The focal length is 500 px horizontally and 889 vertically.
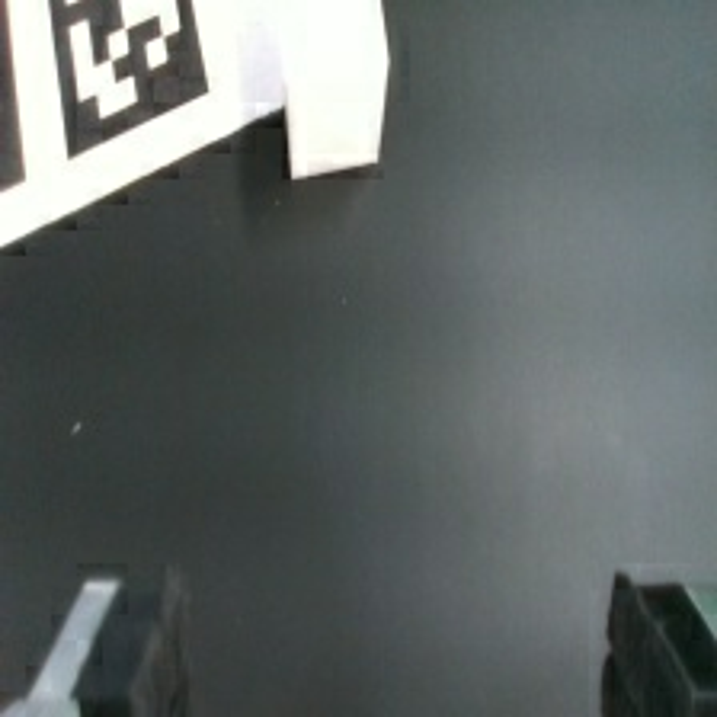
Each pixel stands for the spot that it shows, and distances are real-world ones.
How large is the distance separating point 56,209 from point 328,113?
90 millimetres

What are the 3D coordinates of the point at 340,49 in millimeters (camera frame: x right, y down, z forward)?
(-7, -50, 147)

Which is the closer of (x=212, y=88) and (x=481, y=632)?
(x=481, y=632)

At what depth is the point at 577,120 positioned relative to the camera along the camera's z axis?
18.5 centimetres

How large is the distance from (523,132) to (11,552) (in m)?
0.179

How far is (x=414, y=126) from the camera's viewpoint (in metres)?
0.180

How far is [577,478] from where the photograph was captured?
0.157m

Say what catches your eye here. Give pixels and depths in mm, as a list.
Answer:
- marker board (97, 97): 174 mm
- white end block (337, 113): 156 mm

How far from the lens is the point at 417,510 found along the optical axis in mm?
152

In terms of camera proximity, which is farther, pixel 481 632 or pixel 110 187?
pixel 110 187

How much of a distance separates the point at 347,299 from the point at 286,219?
0.086 ft

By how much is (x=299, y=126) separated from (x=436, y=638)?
0.095 meters

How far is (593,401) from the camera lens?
0.532 ft

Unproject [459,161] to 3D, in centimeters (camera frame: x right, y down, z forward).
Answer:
(3.4, -3.8, 17.8)

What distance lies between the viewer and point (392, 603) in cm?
14.6

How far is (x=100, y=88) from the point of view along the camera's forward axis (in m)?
0.174

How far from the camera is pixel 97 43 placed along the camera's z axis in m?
0.178

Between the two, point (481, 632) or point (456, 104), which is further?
point (456, 104)
